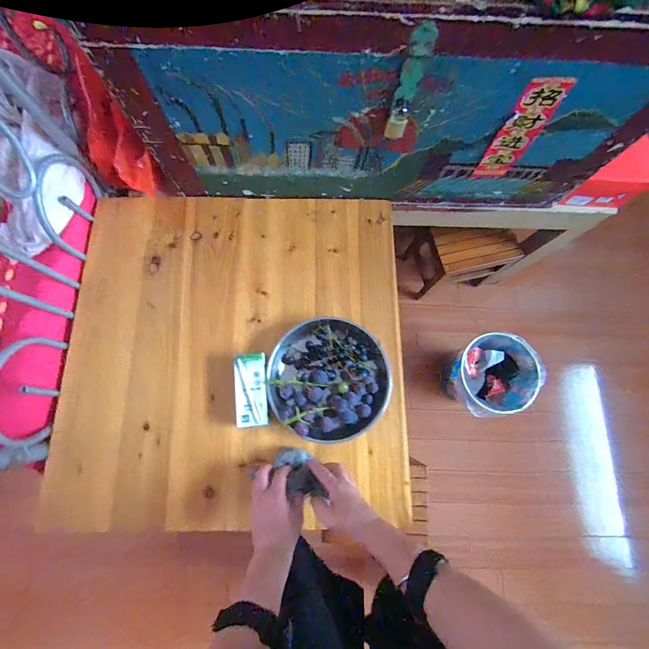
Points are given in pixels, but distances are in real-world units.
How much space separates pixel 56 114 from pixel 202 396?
0.664m

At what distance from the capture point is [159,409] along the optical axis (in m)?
0.586

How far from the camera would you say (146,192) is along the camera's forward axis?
2.212ft

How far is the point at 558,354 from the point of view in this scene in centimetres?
113.7

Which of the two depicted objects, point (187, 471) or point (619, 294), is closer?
point (187, 471)

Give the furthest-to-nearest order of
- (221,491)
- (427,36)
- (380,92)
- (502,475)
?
(502,475)
(221,491)
(380,92)
(427,36)

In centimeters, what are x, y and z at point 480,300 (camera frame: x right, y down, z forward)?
(60.3, -9.1, 120.6)

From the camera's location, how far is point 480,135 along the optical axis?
54.3 cm

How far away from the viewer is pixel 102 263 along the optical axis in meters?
0.664

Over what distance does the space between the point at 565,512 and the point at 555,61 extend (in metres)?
1.449

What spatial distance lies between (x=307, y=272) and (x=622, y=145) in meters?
0.630

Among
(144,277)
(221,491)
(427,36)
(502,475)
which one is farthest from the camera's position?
(502,475)

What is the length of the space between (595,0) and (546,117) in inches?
6.57

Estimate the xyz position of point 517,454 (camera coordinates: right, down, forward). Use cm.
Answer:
(79.3, 53.4, 127.9)

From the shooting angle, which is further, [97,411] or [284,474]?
[97,411]

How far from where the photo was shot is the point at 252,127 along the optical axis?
52.6 cm

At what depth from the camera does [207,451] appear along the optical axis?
0.577 m

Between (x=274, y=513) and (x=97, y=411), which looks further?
(x=97, y=411)

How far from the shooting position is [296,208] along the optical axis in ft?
2.294

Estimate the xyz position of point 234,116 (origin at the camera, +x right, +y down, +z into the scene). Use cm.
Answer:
(-14.7, -33.8, 50.7)

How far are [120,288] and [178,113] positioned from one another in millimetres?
357

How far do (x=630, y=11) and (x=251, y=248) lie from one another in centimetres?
63.7

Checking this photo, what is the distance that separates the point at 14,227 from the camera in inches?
24.50
